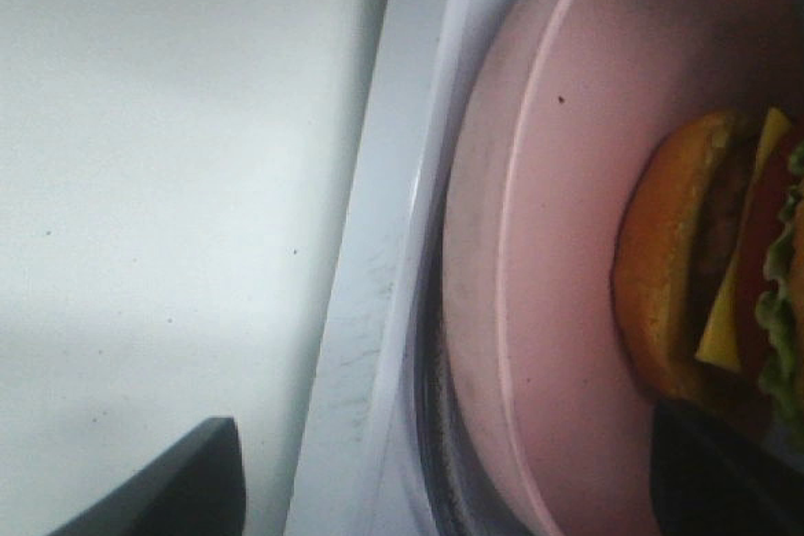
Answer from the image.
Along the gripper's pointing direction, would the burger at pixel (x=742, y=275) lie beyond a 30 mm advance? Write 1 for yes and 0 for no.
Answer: 1
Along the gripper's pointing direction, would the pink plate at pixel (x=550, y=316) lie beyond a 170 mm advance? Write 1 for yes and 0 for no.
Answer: 0
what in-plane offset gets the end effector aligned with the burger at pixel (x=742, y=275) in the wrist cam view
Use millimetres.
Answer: Approximately 88 mm to the right and 2 mm up.
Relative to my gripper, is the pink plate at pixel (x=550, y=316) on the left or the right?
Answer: The answer is right.
